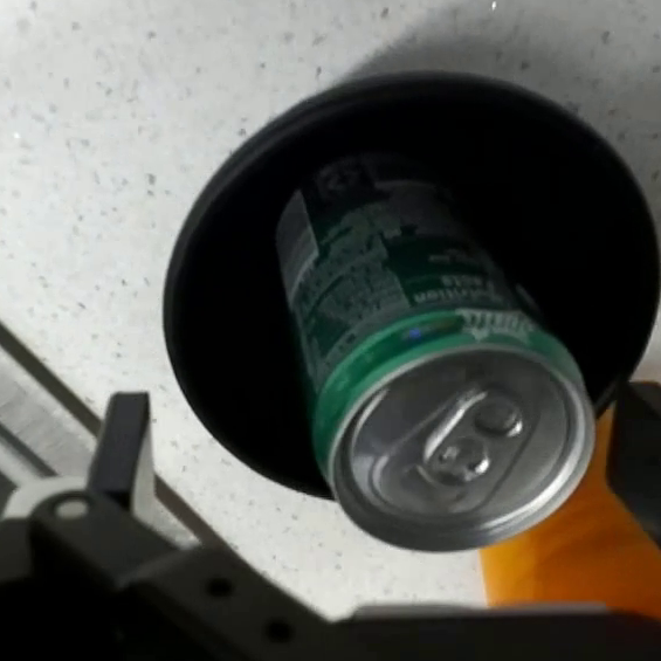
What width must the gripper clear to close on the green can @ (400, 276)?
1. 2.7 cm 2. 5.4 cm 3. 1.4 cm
2
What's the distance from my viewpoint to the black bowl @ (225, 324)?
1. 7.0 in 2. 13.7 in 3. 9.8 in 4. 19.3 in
3
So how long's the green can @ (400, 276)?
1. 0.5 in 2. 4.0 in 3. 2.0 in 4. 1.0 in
2
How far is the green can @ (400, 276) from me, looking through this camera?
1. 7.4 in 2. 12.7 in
1
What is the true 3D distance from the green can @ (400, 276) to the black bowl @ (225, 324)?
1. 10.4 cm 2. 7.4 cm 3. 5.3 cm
2
